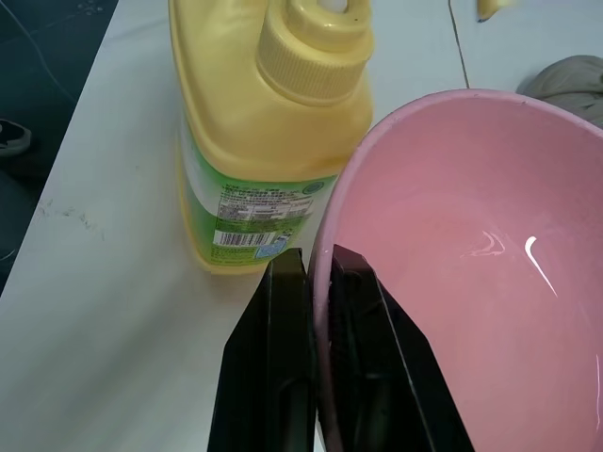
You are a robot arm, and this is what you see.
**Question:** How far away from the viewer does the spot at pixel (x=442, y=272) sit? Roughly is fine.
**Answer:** About 138mm.

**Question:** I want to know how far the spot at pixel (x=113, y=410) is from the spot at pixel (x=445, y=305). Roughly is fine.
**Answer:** ~166mm

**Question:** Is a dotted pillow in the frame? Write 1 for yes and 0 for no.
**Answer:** 0

